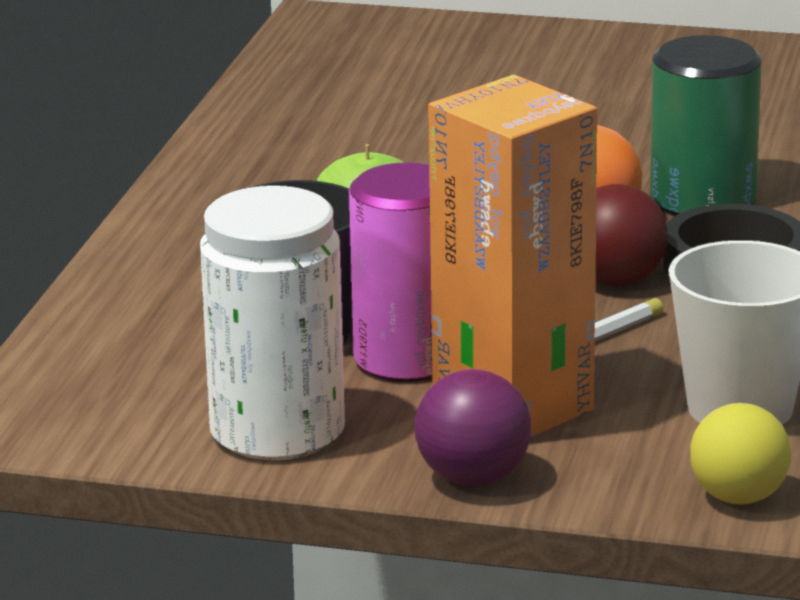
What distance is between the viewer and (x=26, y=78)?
13.481 ft

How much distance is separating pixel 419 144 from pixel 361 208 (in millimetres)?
388

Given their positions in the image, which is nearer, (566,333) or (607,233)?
(566,333)

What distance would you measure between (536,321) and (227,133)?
525mm

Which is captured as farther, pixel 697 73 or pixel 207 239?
pixel 697 73

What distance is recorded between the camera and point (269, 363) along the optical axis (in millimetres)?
1665

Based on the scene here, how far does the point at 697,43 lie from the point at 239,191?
43.8 cm

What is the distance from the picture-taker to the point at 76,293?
1.908 metres

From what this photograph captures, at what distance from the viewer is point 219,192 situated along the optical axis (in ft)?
6.736

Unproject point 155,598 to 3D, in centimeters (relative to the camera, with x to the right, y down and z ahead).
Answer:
(-23.9, 29.2, 284.6)

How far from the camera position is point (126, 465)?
5.569 ft

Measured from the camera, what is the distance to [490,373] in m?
1.655

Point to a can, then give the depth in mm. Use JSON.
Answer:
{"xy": [704, 123], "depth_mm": 1961}

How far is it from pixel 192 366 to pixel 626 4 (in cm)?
67.6

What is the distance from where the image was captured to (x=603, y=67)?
2258 mm

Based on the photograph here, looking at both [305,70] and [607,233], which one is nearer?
[607,233]

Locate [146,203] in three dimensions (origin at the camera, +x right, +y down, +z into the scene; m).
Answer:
(-0.178, -0.068, 2.038)

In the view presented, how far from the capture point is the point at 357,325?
5.860 feet
